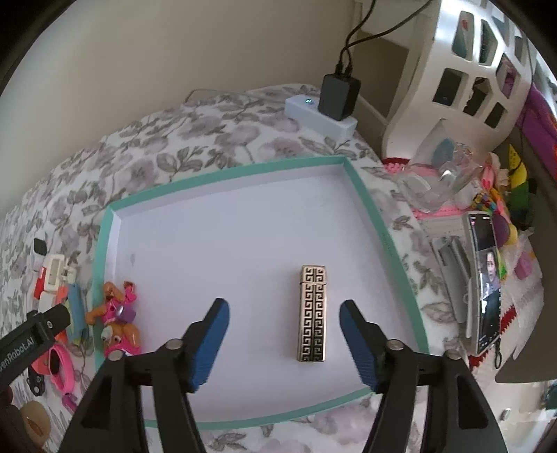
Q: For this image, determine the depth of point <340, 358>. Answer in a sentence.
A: The camera is 0.161 m from point <340, 358>.
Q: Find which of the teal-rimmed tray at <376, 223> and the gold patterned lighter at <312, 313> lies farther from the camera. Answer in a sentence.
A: The teal-rimmed tray lies farther out.
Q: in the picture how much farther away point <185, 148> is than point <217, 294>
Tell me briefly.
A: About 0.089 m further away.
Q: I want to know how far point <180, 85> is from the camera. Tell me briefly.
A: About 0.328 m.
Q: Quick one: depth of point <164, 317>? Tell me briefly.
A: Depth: 0.170 m.
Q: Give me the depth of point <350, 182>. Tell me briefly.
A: About 0.230 m from the camera.
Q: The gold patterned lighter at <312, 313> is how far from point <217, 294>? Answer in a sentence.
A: It comes to 0.085 m.
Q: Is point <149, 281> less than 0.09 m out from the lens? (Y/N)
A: N
